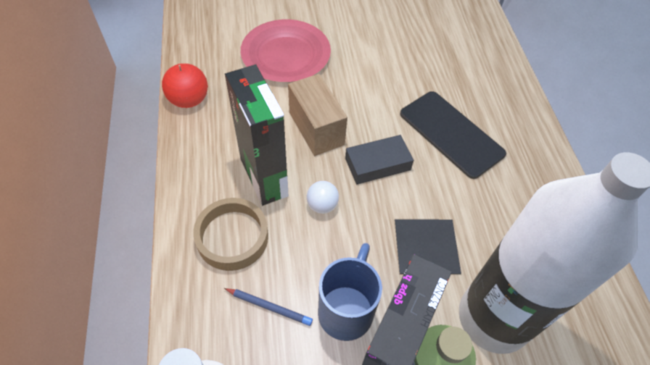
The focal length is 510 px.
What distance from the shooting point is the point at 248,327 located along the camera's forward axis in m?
0.599

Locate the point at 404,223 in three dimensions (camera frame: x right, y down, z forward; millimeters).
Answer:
(105, 54, 678)

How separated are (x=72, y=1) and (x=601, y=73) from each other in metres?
1.645

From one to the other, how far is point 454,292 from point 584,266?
0.819 feet

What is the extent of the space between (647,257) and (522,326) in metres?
1.076

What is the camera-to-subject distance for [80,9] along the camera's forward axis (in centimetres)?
139.9

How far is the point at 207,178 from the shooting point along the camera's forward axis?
711 mm

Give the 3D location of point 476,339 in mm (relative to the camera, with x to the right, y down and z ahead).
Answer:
(173, 180, 588)

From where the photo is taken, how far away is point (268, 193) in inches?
26.35

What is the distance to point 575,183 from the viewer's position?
1.299 feet

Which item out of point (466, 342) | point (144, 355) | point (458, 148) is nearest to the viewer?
point (466, 342)

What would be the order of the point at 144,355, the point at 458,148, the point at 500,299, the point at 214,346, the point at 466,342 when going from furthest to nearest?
1. the point at 144,355
2. the point at 458,148
3. the point at 214,346
4. the point at 500,299
5. the point at 466,342

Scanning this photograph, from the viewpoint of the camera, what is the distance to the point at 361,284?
23.68 inches

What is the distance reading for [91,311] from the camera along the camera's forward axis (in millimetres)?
1238

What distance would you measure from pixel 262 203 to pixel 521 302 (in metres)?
0.348

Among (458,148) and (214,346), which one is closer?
(214,346)

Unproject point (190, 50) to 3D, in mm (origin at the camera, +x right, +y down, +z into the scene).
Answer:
(-223, -219, 848)

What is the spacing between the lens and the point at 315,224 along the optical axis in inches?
26.62

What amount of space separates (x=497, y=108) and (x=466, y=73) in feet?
0.272

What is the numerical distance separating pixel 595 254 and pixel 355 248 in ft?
1.046

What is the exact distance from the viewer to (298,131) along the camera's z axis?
761mm

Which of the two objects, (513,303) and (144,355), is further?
(144,355)
